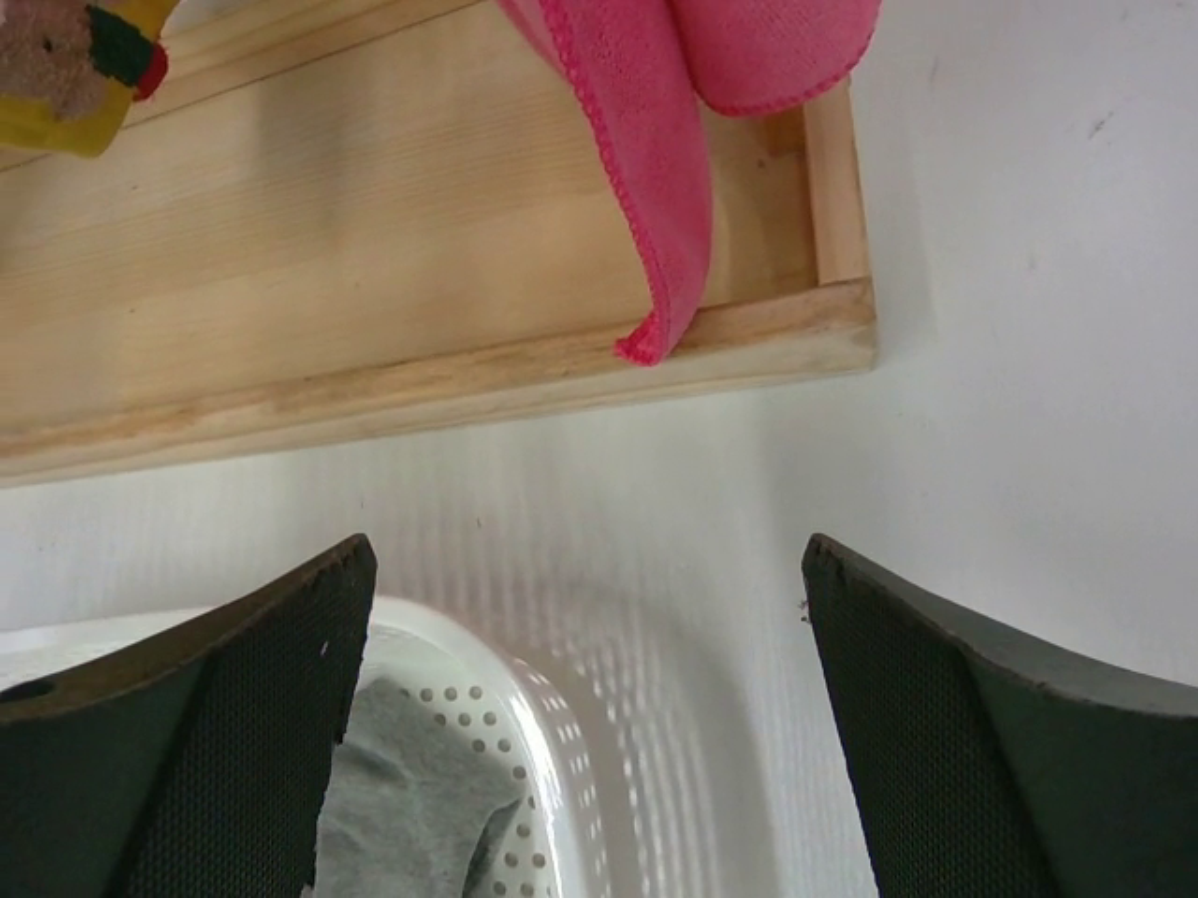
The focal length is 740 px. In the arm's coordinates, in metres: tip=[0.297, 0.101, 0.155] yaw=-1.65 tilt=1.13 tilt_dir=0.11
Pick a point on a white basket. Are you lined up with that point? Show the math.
White basket: at (405, 631)
Where the gripper would land if lowered straight down: (725, 584)
Gap right in the image ≈ -0.084 m
Gap up in the image ≈ -0.017 m
Image right, in the arm's axes = (cos(yaw), sin(yaw)) = (cos(-1.65), sin(-1.65)) = (-0.079, -0.997)
Image up, in the arm's axes = (-sin(yaw), cos(yaw)) = (0.997, -0.079)
Move = gap right × image right + gap up × image up = -0.084 × (-0.079, -0.997) + (-0.017) × (0.997, -0.079) = (-0.010, 0.085) m
Target = tip + move = (0.297, 0.101) + (-0.010, 0.085) = (0.287, 0.186) m
Length of the move = √((-0.010)² + 0.085²) = 0.086 m
Lined up (within 0.02 m)? 0.086 ≥ 0.02, so no
